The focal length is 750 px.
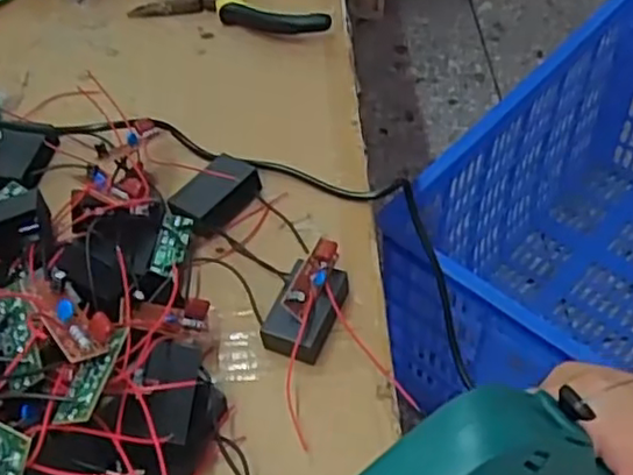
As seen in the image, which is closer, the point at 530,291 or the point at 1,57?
the point at 1,57

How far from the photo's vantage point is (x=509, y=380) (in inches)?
36.82

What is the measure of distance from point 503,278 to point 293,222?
91.3cm

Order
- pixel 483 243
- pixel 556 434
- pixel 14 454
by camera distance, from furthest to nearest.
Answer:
pixel 483 243 > pixel 14 454 > pixel 556 434

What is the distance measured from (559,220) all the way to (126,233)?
1.079m

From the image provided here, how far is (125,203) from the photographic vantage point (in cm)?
39.3

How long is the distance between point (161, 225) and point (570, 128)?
0.971 meters

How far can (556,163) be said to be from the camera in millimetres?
1265

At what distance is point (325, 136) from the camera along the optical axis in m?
0.476

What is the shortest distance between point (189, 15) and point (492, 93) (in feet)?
3.700

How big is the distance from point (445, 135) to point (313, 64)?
103.1cm

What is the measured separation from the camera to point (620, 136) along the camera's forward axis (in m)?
1.374

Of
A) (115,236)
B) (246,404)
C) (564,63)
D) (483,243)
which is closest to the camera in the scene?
(246,404)

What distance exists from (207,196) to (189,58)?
14.9cm

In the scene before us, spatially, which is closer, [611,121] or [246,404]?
[246,404]

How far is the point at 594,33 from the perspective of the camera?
109.2 cm

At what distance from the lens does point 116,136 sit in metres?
0.459

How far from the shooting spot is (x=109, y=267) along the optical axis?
0.397 m

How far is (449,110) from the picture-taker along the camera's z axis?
1.553 meters

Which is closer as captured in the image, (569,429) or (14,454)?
(569,429)

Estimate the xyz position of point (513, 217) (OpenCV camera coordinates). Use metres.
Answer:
(0.338, -0.035, 1.286)

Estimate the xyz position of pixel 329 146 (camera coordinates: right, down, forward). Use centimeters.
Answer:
(0.8, -5.7, 47.0)

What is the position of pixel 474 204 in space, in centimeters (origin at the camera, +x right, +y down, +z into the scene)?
(22.6, -4.8, 107.5)
